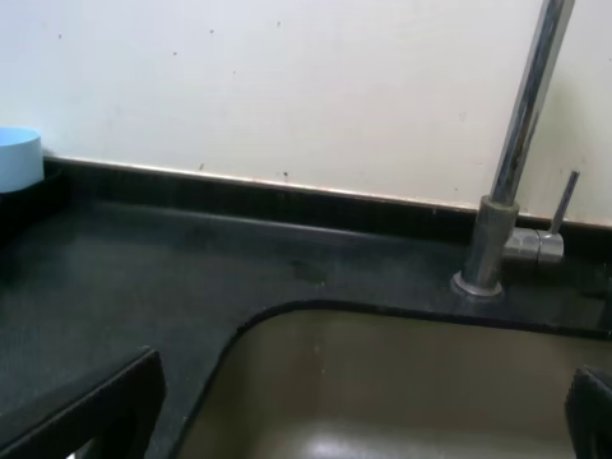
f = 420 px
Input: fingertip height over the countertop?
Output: about 16.9 centimetres
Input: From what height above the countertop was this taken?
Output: about 24.3 centimetres
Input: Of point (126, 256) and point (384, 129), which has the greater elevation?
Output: point (384, 129)
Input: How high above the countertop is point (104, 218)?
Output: about 0.0 centimetres
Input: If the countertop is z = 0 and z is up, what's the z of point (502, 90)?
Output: about 18.2 centimetres
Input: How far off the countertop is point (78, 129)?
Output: about 8.7 centimetres
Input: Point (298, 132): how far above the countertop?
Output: about 11.1 centimetres
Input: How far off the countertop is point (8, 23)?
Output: about 19.1 centimetres
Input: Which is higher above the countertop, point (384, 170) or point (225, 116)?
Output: point (225, 116)
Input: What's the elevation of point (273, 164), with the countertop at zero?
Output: about 7.0 centimetres
